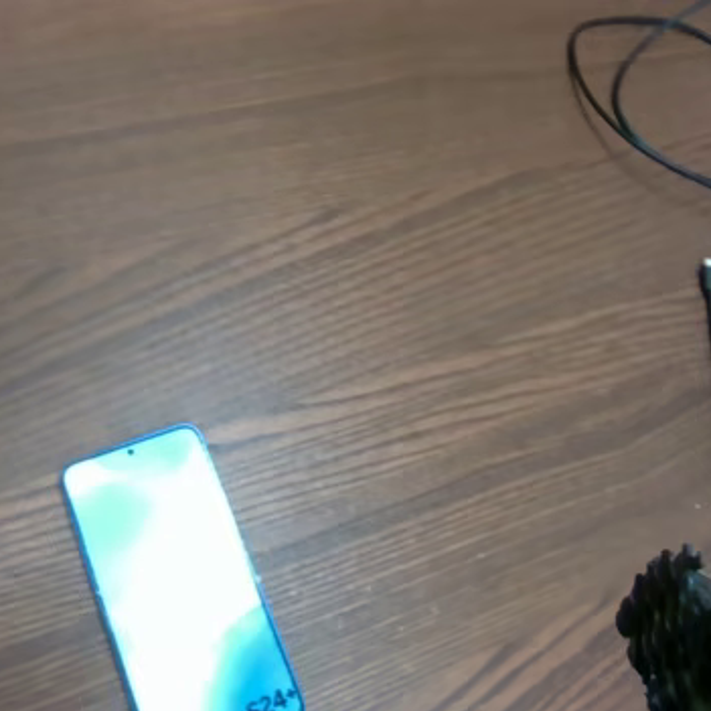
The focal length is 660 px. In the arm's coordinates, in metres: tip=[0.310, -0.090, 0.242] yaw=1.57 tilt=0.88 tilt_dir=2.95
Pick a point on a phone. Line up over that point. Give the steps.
Phone: pixel (177, 578)
Spot straight below the gripper: (158, 632)
Error right in the image ≈ 0.007 m
Error up in the image ≈ 0.026 m
Image right, in the arm's axes = (cos(yaw), sin(yaw)) = (cos(1.57), sin(1.57)) = (0.001, 1.000)
Image up, in the arm's axes = (-sin(yaw), cos(yaw)) = (-1.000, 0.001)
Move = error right × image right + error up × image up = 0.007 × (0.001, 1.000) + 0.026 × (-1.000, 0.001) = (-0.026, 0.007) m
New position = tip + move = (0.310, -0.090) + (-0.026, 0.007) = (0.284, -0.083) m
Distance to move = √((-0.026)² + 0.007²) = 0.027 m
Lined up already (within 0.02 m)? 0.027 ≥ 0.02, so no
